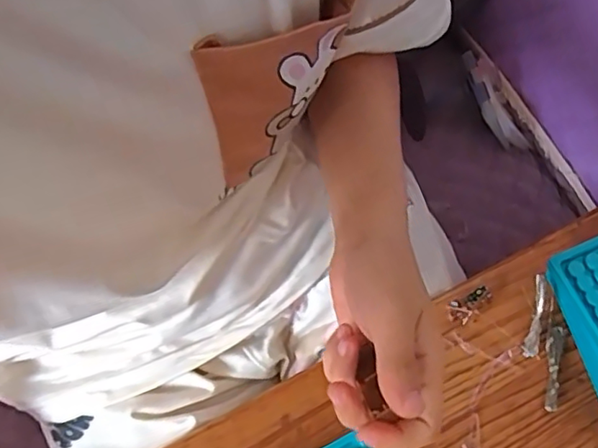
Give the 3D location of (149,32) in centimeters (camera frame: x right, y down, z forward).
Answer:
(-6.1, -8.3, 26.2)

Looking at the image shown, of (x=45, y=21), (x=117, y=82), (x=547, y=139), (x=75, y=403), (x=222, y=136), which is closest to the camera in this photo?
(x=45, y=21)

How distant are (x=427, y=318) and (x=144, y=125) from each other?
165 millimetres

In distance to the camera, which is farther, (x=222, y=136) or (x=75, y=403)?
(x=75, y=403)

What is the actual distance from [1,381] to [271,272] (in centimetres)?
21.7

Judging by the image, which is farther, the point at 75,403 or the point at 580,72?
the point at 580,72

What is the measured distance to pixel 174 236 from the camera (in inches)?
14.55

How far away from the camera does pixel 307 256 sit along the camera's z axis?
444 mm

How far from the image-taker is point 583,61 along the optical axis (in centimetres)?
49.6

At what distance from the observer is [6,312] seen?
32.5 centimetres

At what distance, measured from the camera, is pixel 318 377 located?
425 mm

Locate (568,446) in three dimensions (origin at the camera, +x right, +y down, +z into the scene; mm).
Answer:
(191, 158, 382)

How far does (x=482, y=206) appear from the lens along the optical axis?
559 mm

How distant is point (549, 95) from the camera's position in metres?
0.555

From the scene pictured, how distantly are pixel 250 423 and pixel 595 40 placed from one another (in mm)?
428

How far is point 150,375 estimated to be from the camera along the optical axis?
0.443 metres

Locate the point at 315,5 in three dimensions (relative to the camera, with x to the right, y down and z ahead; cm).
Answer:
(1.0, -11.3, 29.9)

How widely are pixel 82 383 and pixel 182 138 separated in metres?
0.227

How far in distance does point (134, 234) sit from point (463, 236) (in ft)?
1.053

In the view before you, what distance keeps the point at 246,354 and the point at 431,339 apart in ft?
0.658

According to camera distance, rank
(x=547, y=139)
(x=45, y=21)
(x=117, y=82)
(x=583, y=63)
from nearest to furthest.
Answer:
(x=45, y=21), (x=117, y=82), (x=583, y=63), (x=547, y=139)

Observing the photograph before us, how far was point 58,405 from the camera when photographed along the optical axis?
45.1 centimetres
